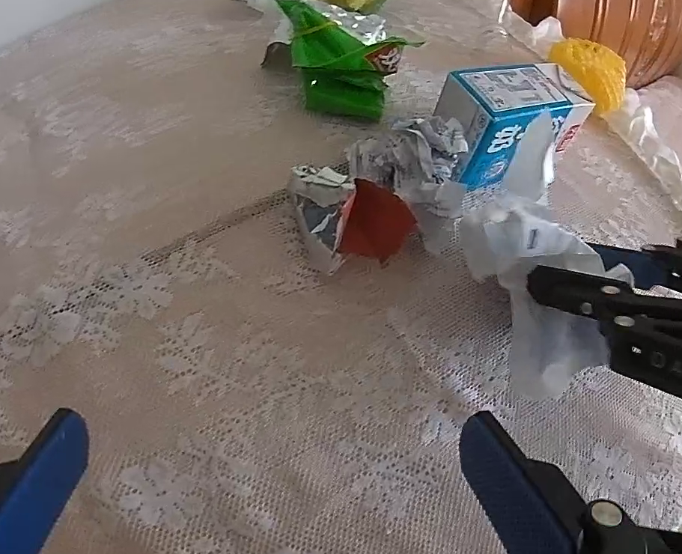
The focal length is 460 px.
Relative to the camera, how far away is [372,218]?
209 mm

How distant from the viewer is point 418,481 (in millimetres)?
185

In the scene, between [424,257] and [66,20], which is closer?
[424,257]

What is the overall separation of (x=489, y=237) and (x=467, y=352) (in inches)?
2.30

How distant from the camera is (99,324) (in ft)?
0.619

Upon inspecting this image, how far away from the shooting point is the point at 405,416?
0.198 m

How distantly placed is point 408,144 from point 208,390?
0.147m

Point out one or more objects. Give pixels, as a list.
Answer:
- pale lace cloth [206,405]

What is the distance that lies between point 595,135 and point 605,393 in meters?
0.229

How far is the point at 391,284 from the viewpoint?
0.229 meters

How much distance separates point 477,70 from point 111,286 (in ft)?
0.746

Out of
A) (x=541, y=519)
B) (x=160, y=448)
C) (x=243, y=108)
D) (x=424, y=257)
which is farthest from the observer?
(x=243, y=108)

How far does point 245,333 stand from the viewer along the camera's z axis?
0.663ft

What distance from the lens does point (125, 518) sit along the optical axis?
152 millimetres

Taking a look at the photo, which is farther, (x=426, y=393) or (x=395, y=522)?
(x=426, y=393)

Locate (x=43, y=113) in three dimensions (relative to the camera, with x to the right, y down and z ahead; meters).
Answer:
(-0.195, -0.114, 0.249)

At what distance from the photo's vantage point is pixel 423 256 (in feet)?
0.792

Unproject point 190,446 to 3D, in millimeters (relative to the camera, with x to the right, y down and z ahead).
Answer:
(-60, 70, 173)
